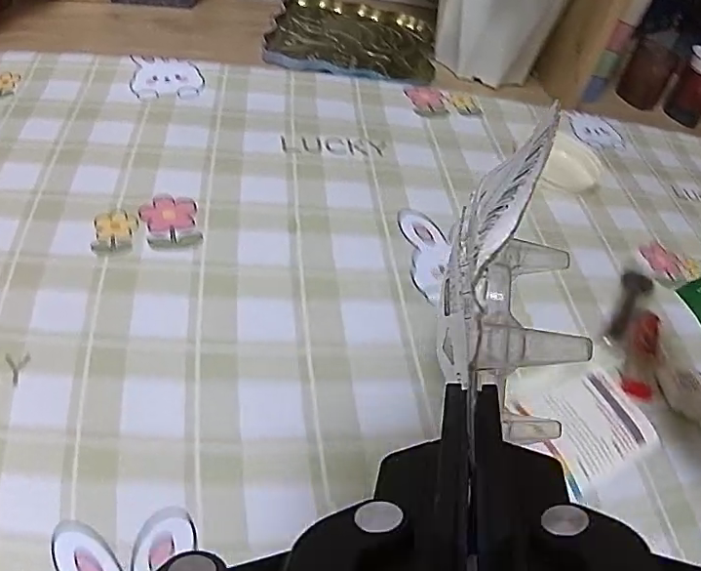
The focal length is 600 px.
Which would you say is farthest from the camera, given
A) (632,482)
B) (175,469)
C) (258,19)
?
(258,19)

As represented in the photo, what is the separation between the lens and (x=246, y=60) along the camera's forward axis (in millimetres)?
637

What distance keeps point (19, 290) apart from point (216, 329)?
0.441ft

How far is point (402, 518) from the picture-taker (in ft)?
0.26

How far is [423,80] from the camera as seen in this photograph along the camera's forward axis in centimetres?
67.3

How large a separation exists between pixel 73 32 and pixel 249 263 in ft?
1.48

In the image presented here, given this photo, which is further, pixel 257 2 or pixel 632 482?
pixel 257 2

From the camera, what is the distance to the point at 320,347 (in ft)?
1.18

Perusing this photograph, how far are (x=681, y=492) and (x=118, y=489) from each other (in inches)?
12.97

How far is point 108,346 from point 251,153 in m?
0.21

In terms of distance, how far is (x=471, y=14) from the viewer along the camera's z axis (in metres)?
0.63

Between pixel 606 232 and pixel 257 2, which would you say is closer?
pixel 606 232

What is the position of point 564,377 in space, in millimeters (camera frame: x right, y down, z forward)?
(134, 60, 362)

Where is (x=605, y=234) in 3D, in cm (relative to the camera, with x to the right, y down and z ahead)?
(22.4, -4.4, 49.4)

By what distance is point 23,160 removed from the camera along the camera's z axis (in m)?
0.42

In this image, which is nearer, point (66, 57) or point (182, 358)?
point (182, 358)

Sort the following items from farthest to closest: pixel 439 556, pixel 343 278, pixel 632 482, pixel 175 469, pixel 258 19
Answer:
pixel 258 19 → pixel 343 278 → pixel 632 482 → pixel 175 469 → pixel 439 556

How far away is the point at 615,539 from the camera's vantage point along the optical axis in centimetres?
7.0

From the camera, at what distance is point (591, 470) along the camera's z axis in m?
0.32

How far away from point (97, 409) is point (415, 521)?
0.27 meters

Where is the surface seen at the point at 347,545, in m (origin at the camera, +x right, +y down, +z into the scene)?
(-0.002, 0.035, 0.075)

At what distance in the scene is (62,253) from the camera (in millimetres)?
369

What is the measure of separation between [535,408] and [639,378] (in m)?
0.09
